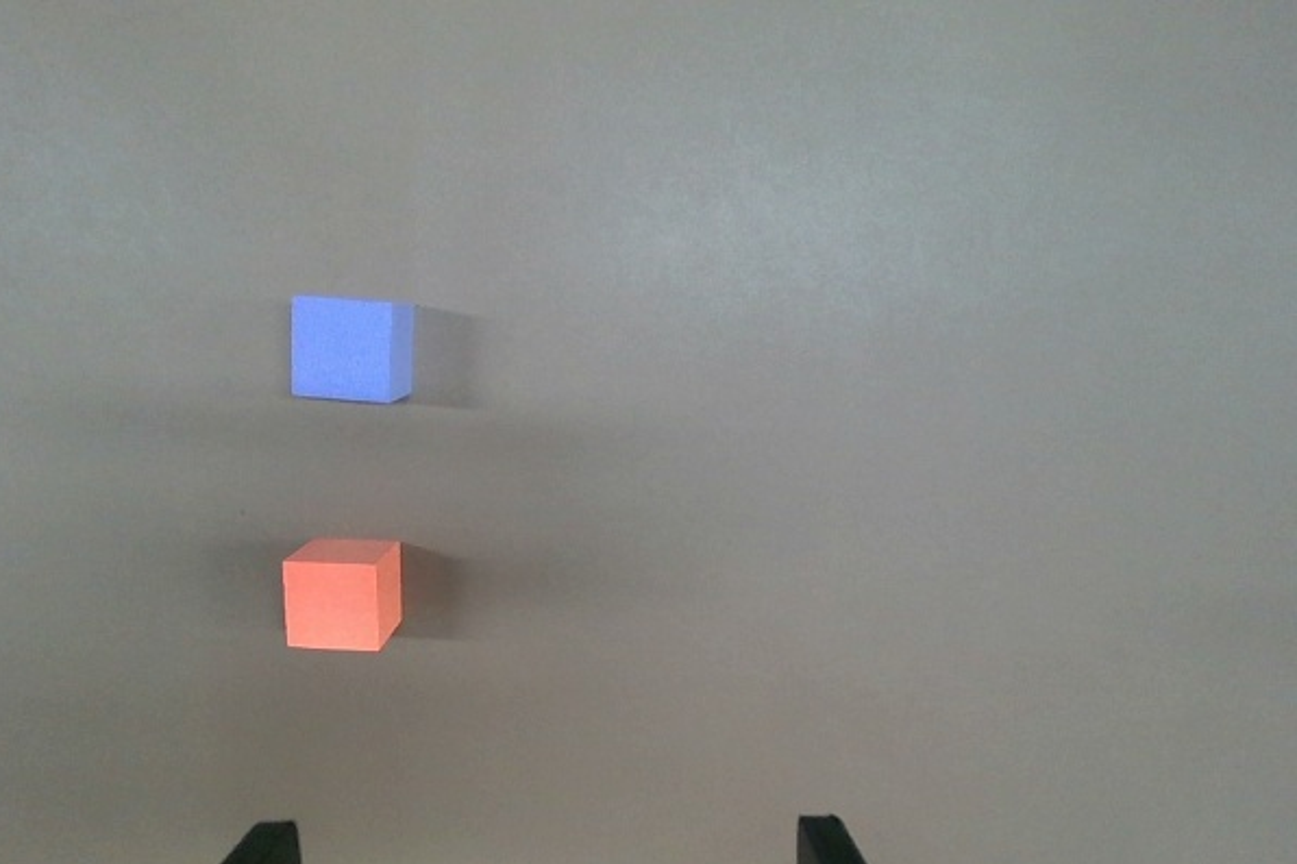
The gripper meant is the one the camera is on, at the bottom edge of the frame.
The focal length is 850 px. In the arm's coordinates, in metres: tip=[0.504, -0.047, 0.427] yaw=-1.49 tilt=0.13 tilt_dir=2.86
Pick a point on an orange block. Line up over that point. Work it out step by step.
Orange block: pixel (342, 586)
Going straight down, the gripper lands at: (613, 465)
Gap right in the image ≈ -0.173 m
Gap up in the image ≈ -0.067 m
Image right, in the arm's axes = (cos(yaw), sin(yaw)) = (cos(-1.49), sin(-1.49)) = (0.081, -0.997)
Image up, in the arm's axes = (-sin(yaw), cos(yaw)) = (0.997, 0.081)
Move = gap right × image right + gap up × image up = -0.173 × (0.081, -0.997) + (-0.067) × (0.997, 0.081) = (-0.081, 0.167) m
New position = tip + move = (0.504, -0.047) + (-0.081, 0.167) = (0.423, 0.120) m
Length of the move = √((-0.081)² + 0.167²) = 0.186 m
Lined up already (within 0.02 m)? 0.186 ≥ 0.02, so no
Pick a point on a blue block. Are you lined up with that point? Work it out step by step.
Blue block: pixel (351, 347)
Going straight down, the gripper lands at: (613, 465)
Gap right in the image ≈ -0.154 m
Gap up in the image ≈ 0.084 m
Image right, in the arm's axes = (cos(yaw), sin(yaw)) = (cos(-1.49), sin(-1.49)) = (0.081, -0.997)
Image up, in the arm's axes = (-sin(yaw), cos(yaw)) = (0.997, 0.081)
Move = gap right × image right + gap up × image up = -0.154 × (0.081, -0.997) + 0.084 × (0.997, 0.081) = (0.071, 0.160) m
New position = tip + move = (0.504, -0.047) + (0.071, 0.160) = (0.575, 0.113) m
Length of the move = √(0.071² + 0.160²) = 0.175 m
Lined up (within 0.02 m)? 0.175 ≥ 0.02, so no
